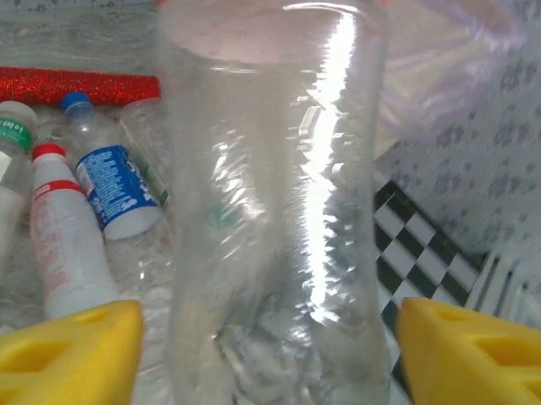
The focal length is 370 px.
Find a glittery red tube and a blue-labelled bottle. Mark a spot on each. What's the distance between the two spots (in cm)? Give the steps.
Glittery red tube: at (28, 86), depth: about 39.3 cm
Blue-labelled bottle: at (121, 199), depth: about 33.4 cm
Difference in the image plane: about 17.4 cm
Depth difference = 39.3 - 33.4 = 5.9 cm
Total distance = sqrt(difference in the image plane^2 + depth difference^2) = sqrt(17.4^2 + 5.9^2) = 18.4 cm
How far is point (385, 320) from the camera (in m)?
0.40
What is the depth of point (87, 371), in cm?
6.7
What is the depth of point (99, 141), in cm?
38.4
